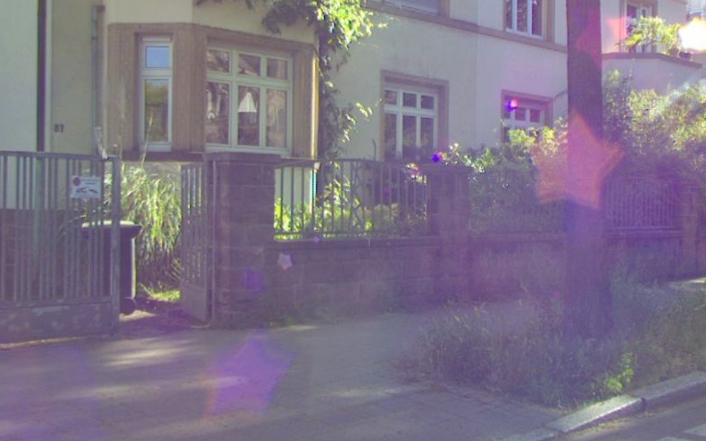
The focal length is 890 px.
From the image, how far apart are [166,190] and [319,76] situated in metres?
4.49

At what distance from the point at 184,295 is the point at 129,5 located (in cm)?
512

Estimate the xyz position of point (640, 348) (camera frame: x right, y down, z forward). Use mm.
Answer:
(2502, 1068, 7750)

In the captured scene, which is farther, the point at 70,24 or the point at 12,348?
the point at 70,24

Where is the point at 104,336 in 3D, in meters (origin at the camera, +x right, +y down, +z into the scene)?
(-2.32, 1.04, 8.28)

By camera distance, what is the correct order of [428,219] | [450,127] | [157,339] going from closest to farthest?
1. [157,339]
2. [428,219]
3. [450,127]

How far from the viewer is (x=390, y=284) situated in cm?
1083

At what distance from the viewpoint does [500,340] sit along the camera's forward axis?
797cm

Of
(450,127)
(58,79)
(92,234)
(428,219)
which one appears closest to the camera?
(92,234)

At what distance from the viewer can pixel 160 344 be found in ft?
26.3

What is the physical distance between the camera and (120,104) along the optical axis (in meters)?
12.5

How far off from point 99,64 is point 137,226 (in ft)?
13.5

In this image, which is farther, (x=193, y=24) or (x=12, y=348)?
(x=193, y=24)

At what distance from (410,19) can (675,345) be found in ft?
37.7

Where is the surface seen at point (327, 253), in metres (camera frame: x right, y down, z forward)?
(-0.30, 0.35, 10.10)

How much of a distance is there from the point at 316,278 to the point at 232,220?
1328mm

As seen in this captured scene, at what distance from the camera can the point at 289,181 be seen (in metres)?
14.7

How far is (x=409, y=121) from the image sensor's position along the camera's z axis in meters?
21.2

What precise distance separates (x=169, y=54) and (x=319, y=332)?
20.1 feet

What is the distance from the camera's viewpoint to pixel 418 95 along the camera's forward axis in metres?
18.8

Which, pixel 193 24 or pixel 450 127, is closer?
pixel 193 24

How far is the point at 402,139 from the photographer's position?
729 inches

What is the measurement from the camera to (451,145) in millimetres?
18345
